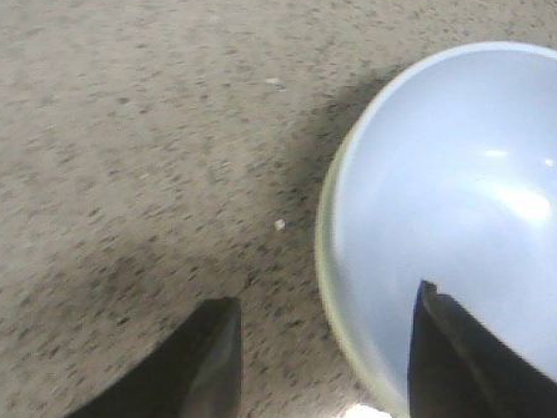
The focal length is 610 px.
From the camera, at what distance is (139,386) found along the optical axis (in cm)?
8.5

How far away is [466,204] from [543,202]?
0.102ft

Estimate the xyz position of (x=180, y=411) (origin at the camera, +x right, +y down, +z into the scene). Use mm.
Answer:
(-13, 26, 82)

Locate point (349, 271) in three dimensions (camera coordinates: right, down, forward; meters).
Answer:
(0.020, 0.018, 0.175)

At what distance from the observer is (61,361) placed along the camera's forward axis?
8.95 inches

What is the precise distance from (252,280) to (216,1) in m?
0.118

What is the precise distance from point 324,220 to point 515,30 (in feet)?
0.503

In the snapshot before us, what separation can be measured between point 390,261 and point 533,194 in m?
0.067

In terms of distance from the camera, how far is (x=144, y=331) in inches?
9.13

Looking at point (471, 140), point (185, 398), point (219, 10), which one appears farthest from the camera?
point (219, 10)

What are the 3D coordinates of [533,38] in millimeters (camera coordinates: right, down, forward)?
(116, -78, 271)

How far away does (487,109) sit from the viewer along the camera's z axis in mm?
217

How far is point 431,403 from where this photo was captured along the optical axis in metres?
0.105

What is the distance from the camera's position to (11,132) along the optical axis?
0.241 meters

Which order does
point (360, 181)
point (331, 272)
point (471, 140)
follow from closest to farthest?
1. point (331, 272)
2. point (360, 181)
3. point (471, 140)

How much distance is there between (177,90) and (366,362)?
0.136m

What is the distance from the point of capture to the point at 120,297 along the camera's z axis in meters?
0.233

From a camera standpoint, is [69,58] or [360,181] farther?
[69,58]

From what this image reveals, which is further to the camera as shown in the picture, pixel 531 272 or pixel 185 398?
pixel 531 272

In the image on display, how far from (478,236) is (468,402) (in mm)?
167

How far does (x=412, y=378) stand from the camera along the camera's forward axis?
117mm

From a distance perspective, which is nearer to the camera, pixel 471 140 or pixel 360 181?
pixel 360 181

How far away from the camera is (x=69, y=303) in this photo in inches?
9.11
